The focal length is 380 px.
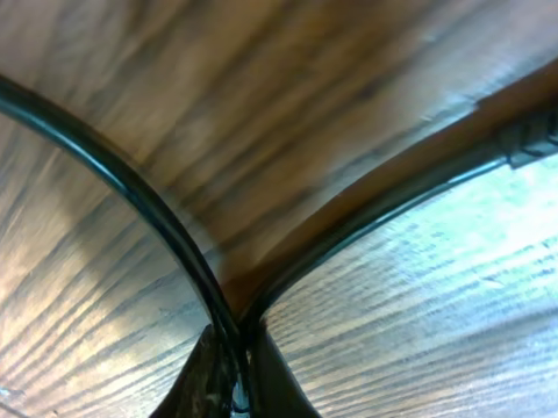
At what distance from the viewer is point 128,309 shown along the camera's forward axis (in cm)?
9.4

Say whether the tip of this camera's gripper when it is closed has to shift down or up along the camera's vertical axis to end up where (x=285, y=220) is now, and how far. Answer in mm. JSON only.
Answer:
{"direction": "up", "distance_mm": 32}

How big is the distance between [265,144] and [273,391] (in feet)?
0.134

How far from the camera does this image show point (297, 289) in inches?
3.32

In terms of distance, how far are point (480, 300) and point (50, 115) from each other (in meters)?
0.091

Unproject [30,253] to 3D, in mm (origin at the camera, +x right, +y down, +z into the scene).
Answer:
(-59, 11, 84)

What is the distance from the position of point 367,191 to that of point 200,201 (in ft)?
0.101

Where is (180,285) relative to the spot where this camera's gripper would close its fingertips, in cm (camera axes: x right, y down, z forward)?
(-1.4, -1.7, -0.8)

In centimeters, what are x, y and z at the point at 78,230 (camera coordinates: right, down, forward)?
(-4.4, 0.5, 7.9)

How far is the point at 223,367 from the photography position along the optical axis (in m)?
0.070

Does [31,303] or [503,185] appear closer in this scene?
[503,185]

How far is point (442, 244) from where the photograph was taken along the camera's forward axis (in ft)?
0.241

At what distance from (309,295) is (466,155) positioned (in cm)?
4.3

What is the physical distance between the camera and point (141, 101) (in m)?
0.060

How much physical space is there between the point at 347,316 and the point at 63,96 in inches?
2.89

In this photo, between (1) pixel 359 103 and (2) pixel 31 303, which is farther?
(2) pixel 31 303

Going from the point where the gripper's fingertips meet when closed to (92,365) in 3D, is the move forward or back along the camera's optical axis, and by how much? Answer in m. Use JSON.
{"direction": "forward", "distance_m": 0.018}

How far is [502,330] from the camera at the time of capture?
0.087 meters

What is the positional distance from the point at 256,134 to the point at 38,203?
0.050 meters

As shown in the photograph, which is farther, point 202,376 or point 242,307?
point 242,307

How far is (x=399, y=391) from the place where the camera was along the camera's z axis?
0.106 metres

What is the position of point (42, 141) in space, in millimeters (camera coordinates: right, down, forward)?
(-44, -13, 66)

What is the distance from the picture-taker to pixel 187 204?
72mm

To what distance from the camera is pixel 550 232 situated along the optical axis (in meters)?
0.070

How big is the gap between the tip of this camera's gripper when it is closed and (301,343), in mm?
14
